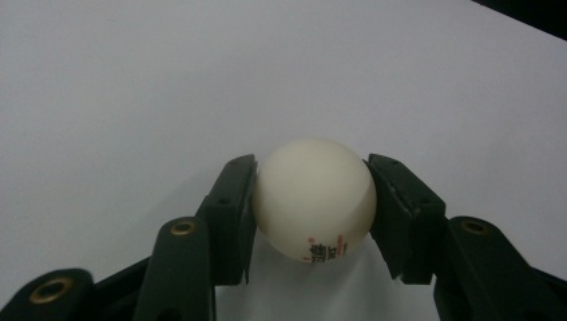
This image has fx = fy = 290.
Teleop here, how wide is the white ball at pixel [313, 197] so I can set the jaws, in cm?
That'd be about 3.3 cm.
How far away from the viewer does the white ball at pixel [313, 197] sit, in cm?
Maybe 6.8 cm.
